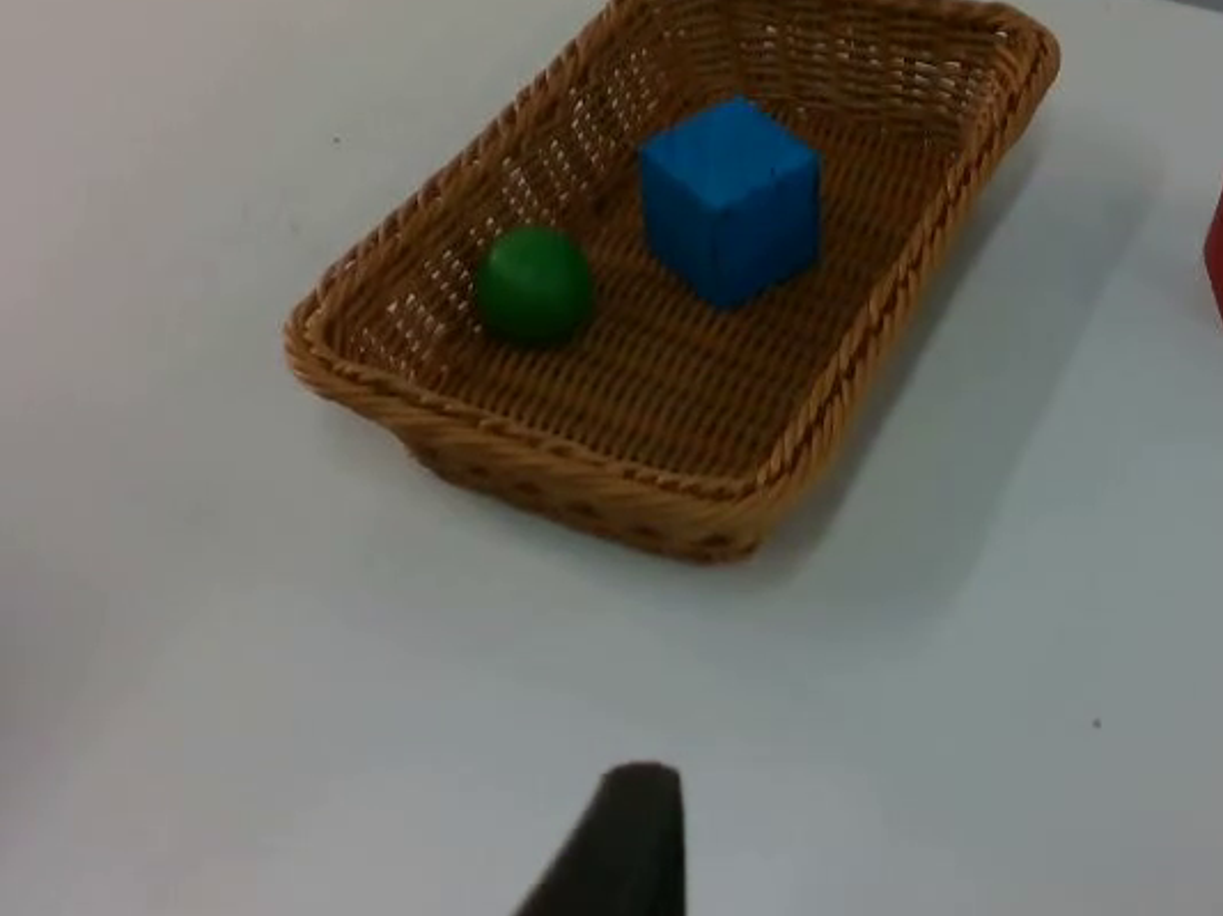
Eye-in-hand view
Of the blue cube @ 730,184 or the green ball, which one would someone be wrong to call the one on the right in this photo?
Options: the blue cube | the green ball
the green ball
Is it false that the green ball is bigger than the basket @ 671,432 in real life?
Options: no | yes
yes
With a horizontal ruler's zero at the left edge of the photo, which has the smaller reading, the green ball or the blue cube @ 730,184?
Options: the green ball | the blue cube
the green ball
Which would use up less space in a suitcase: the basket @ 671,432 or the green ball?
Options: the basket | the green ball
the green ball
